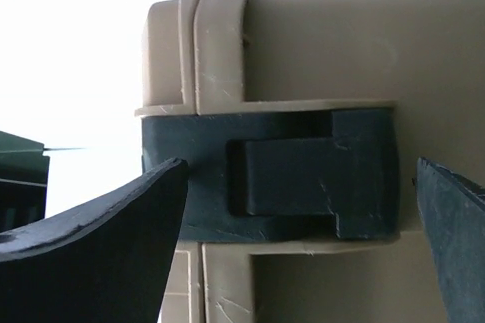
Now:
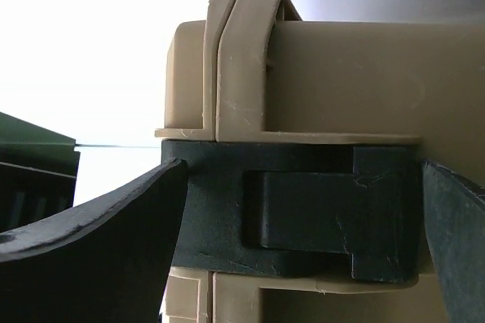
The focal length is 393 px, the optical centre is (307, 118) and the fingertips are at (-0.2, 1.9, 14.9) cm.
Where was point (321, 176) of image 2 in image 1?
[302, 142]
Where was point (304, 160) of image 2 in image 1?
[285, 127]
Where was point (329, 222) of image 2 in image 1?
[313, 185]
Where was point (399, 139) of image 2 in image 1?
[375, 102]
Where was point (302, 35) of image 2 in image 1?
[275, 8]
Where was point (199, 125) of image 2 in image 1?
[179, 100]
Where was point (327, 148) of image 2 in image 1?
[307, 114]
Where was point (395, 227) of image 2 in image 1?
[376, 185]
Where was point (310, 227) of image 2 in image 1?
[294, 191]
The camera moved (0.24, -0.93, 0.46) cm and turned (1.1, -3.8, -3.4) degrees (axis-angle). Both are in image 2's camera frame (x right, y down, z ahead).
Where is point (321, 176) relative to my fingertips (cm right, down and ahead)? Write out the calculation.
In image 1: (302, 142)
Lens distortion: small
With the camera's turn undone = (302, 142) rotated by (-1.1, 3.8, 3.4) degrees = (326, 150)
Parallax in y = 150 - 176 = -26 px
Pixels from centre = 150 - 118 = 32 px
Depth = (focal length * move down - pixels from centre * move ahead) / parallax = (393 * (-0.93) - 32 * 0.46) / (-26) = (-365.49 - 14.72) / (-26) = -380.21 / (-26) = 14.6 cm
Right of the camera = (x - centre x) * depth / focal length = (321 - 307) * 14.6 / 393 = 0.5 cm
Down from the camera = (y - centre y) * depth / focal length = (176 - 118) * 14.6 / 393 = 2.2 cm
From the fingertips = (right, down, depth) - fingertips = (0.5, 2.2, 14.6) - (-0.2, 1.9, 14.9) = (0.7, 0.3, -0.3) cm
Between the fingers? yes
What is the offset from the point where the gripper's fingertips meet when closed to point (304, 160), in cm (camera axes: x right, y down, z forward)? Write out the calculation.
In image 1: (285, 127)
Lens distortion: small
With the camera's turn undone = (285, 127) rotated by (-1.1, 3.8, 3.4) degrees = (310, 134)
Parallax in y = 134 - 160 = -26 px
Pixels from centre = 134 - 118 = 16 px
Depth = (focal length * move down - pixels from centre * move ahead) / parallax = (393 * (-0.93) - 16 * 0.46) / (-26) = (-365.49 - 7.36) / (-26) = -372.85 / (-26) = 14.3 cm
Right of the camera = (x - centre x) * depth / focal length = (304 - 307) * 14.3 / 393 = -0.1 cm
Down from the camera = (y - centre y) * depth / focal length = (160 - 118) * 14.3 / 393 = 1.5 cm
From the fingertips = (right, down, depth) - fingertips = (-0.1, 1.5, 14.3) - (-0.2, 1.9, 14.9) = (0.1, -0.4, -0.6) cm
Between the fingers? yes
